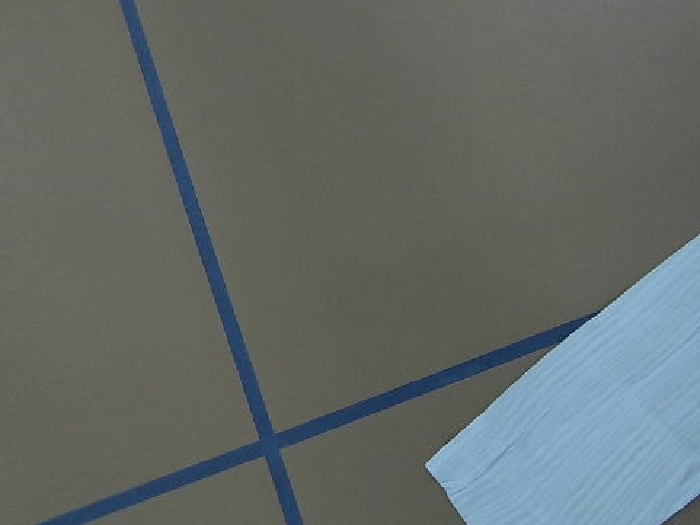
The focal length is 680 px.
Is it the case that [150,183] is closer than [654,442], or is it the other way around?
[654,442]

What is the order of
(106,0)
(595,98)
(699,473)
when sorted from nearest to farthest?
(699,473), (595,98), (106,0)

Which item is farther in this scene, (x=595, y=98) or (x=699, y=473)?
(x=595, y=98)

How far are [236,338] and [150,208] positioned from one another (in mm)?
108

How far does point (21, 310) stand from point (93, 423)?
92 millimetres

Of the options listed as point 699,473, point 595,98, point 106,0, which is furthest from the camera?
point 106,0

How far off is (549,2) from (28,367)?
435 millimetres

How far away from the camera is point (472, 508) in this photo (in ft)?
1.382

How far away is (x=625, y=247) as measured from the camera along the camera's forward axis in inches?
17.28

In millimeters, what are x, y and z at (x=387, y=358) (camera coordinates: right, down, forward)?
(25, 62, 441)

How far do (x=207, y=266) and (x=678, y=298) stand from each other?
0.311 metres

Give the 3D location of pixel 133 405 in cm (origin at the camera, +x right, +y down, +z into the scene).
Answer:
(-14.0, 9.2, 45.1)

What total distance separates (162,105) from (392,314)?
21.9cm

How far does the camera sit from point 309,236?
0.458 metres

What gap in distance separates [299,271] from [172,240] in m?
0.089

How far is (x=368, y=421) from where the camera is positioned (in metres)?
0.436

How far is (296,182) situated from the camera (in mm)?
465

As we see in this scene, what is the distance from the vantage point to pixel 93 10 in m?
0.498

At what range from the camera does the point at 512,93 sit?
46.2 cm

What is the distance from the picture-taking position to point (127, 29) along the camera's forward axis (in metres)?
0.494

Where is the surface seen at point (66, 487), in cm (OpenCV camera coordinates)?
(-18.0, 14.3, 44.6)

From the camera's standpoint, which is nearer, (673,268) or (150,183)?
(673,268)

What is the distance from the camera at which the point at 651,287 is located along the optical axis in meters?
0.432
